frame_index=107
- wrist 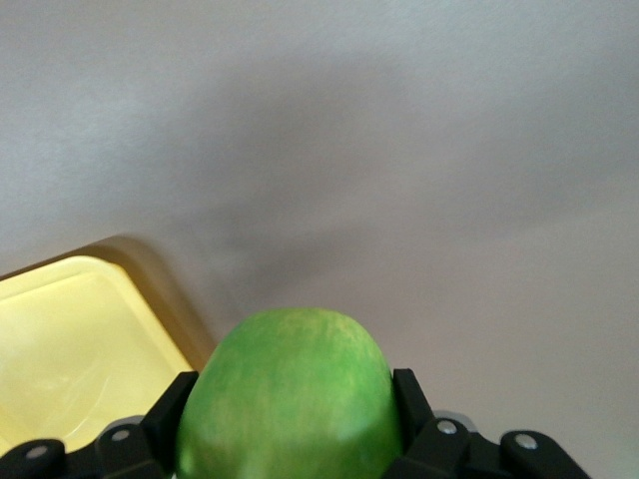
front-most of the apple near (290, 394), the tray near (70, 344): apple
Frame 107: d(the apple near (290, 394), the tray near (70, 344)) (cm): 38.2
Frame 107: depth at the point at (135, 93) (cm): 27.7
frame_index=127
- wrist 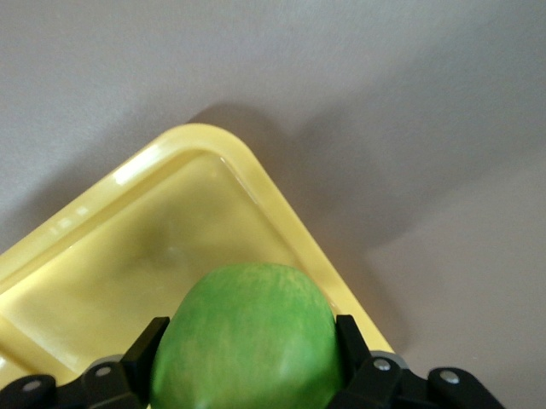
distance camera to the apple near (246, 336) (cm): 13.4
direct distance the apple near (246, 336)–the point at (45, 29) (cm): 20.5
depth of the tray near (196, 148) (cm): 18.4
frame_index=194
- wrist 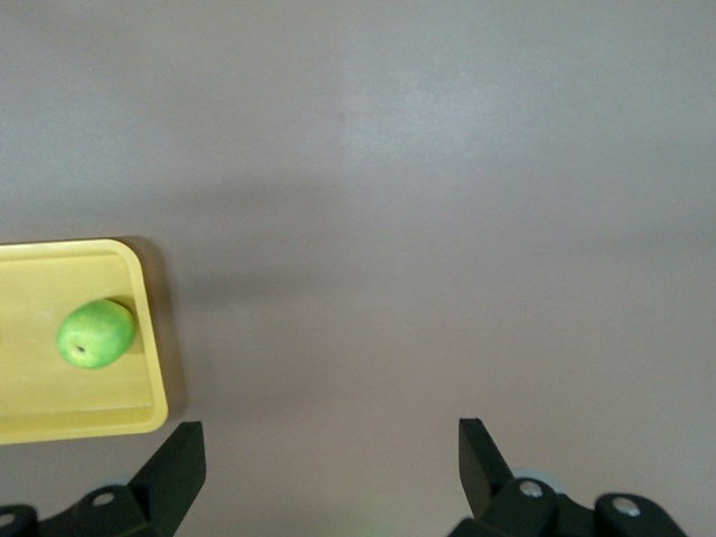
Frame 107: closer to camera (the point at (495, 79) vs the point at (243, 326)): point at (243, 326)
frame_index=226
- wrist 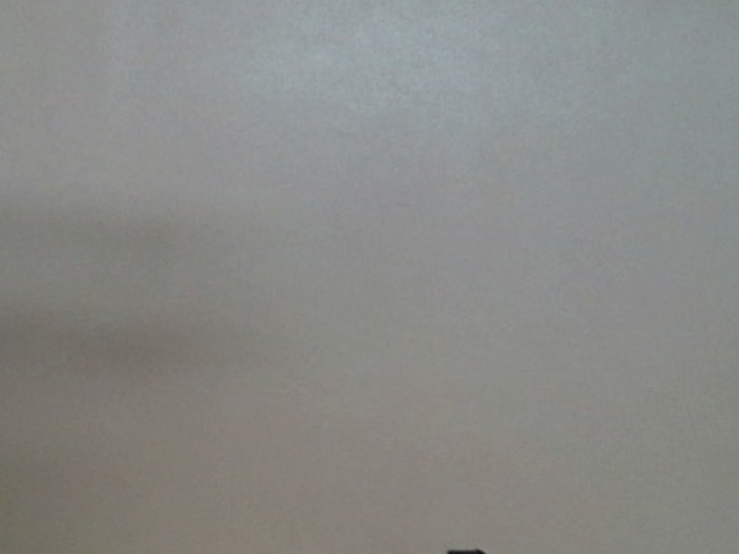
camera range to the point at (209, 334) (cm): 64.0
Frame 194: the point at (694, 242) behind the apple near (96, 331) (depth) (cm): 8.3
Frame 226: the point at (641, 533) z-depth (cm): 74.5
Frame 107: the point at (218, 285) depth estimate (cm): 34.9
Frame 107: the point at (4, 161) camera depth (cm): 30.8
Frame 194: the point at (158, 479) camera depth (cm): 11.4
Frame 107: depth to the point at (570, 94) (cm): 25.6
